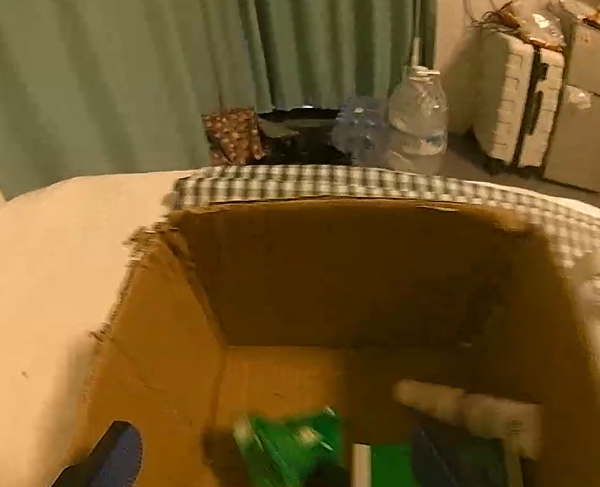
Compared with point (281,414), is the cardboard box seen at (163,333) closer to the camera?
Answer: Yes
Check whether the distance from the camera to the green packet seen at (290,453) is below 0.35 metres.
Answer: Yes
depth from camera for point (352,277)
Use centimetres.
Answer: Roughly 23.9 centimetres
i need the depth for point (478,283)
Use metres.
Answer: Roughly 0.228 metres
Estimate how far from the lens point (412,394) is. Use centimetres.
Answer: Roughly 25.3 centimetres
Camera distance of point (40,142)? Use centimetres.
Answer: Roughly 63.3 centimetres
